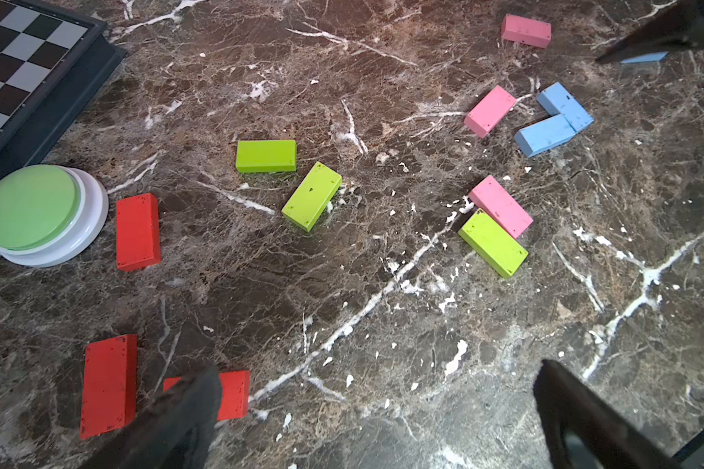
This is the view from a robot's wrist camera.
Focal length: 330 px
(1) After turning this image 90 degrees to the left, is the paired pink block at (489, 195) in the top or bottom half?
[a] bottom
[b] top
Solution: b
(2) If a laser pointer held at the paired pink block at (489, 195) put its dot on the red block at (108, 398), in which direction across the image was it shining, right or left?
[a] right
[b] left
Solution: b
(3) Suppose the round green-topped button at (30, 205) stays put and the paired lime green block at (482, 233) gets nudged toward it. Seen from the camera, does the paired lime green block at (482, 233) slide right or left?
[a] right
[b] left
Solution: b
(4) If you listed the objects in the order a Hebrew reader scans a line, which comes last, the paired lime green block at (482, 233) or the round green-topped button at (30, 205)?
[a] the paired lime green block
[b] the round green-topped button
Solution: b
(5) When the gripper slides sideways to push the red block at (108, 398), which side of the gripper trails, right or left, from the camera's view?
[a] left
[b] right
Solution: b
